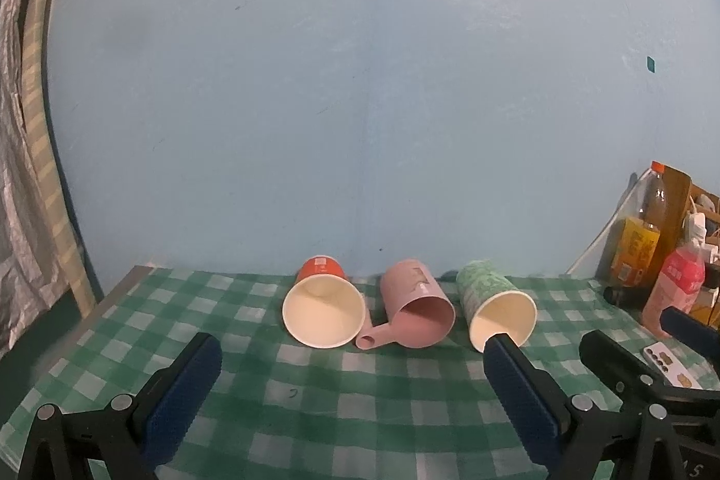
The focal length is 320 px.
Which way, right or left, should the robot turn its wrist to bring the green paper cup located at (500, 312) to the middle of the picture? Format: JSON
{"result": "right"}
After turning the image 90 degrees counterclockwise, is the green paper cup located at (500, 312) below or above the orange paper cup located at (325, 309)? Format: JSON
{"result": "above"}
